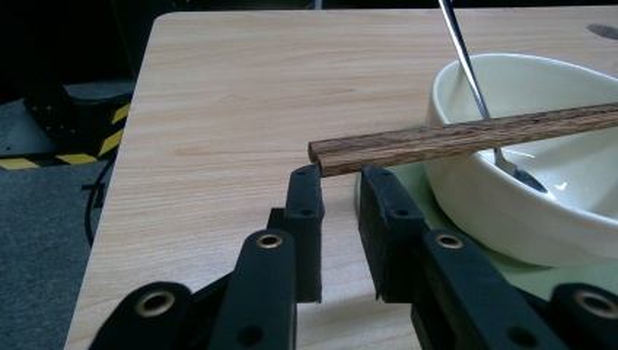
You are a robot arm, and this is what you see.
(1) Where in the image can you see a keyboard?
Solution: This image doesn't seem to have a keyboard in it.
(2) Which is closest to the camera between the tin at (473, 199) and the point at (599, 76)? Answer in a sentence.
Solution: The camera can't see the tin from here.
(3) Measure the bowl at (526, 212) to the point at (161, 247), straight line. Use cm. Tell me briefly.
Solution: Best guess: 16.5 centimetres.
